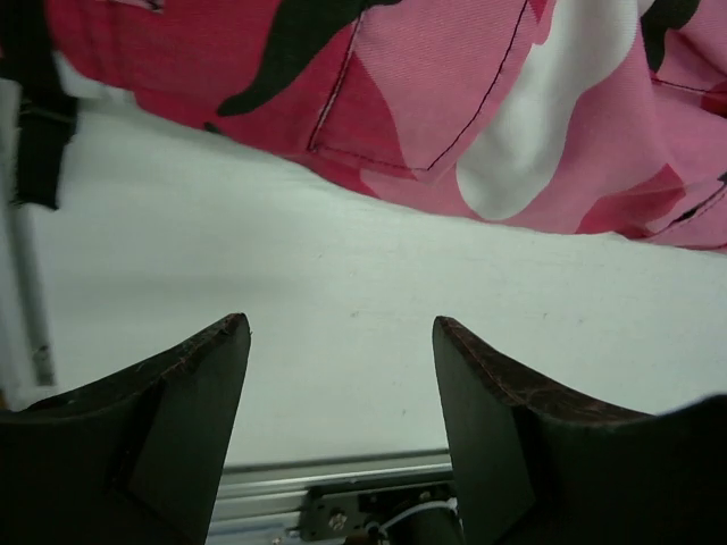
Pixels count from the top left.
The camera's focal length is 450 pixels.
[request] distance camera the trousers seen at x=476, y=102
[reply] about 147mm
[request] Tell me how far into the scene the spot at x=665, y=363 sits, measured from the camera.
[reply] about 376mm
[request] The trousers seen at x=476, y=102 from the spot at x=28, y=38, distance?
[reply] about 146mm
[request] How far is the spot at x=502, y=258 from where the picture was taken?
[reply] about 263mm
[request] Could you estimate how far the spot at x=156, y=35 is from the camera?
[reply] about 136mm
